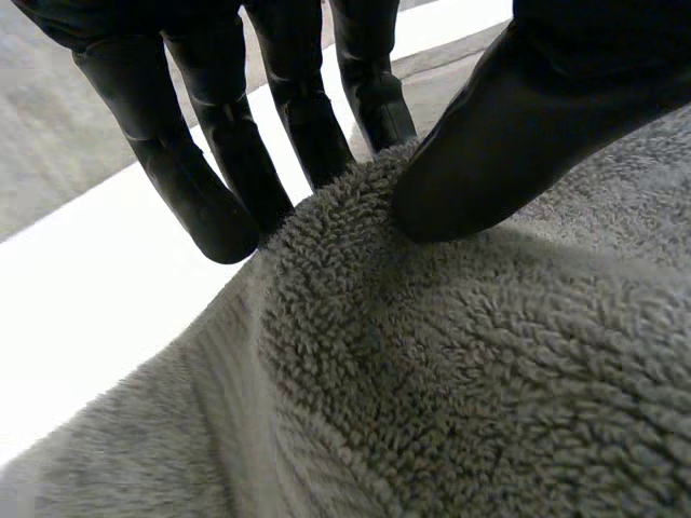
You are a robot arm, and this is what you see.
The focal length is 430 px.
The distance between the camera and the point at (x=114, y=193) comes out to 43 cm.
The point at (x=34, y=204) and the point at (x=53, y=246) are 17 cm apart.
Relative to the camera, the point at (x=8, y=205) sits at a depth of 46 cm.
